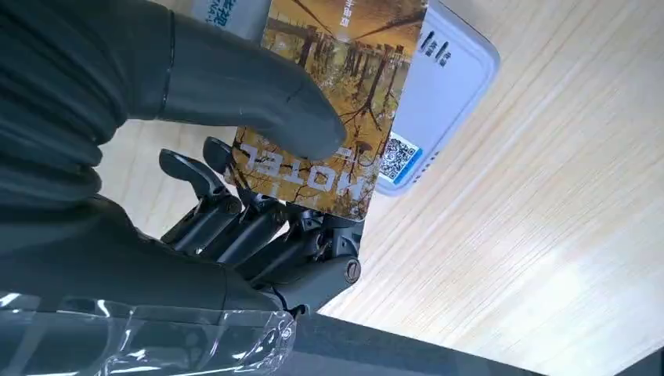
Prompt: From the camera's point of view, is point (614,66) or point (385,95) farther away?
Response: Ranking point (385,95) and point (614,66) by depth, the farther comes out as point (614,66).

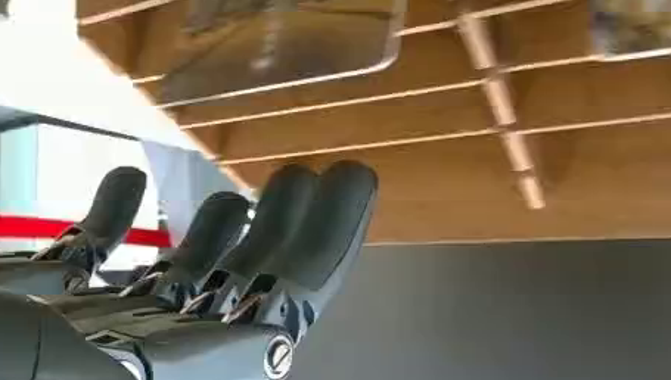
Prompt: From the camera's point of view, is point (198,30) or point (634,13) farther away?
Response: Ranking point (634,13) and point (198,30) by depth, the farther comes out as point (198,30).

